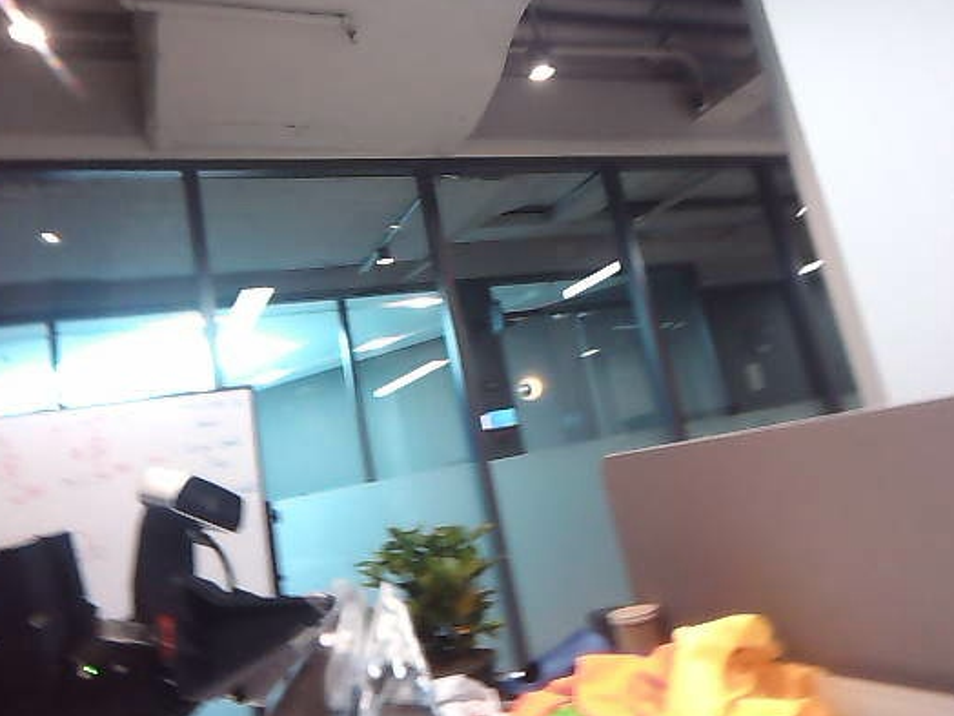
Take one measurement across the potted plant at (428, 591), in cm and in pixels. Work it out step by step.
Actual span ~ 18.9 cm
Edge pixels: (427, 530), (430, 665)
Apparent span = sqrt((430 - 427)**2 + (665 - 530)**2) = 135 px
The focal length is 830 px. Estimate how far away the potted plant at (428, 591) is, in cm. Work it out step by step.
Depth = focal length * actual span / apparent span = 830 * 18.9 / 135 = 116.2 cm
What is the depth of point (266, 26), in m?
2.561
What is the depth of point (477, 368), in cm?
393.5
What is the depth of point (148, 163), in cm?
311.7
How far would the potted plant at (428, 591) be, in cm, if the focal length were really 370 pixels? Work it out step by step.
Depth = focal length * actual span / apparent span = 370 * 18.9 / 135 = 51.8 cm
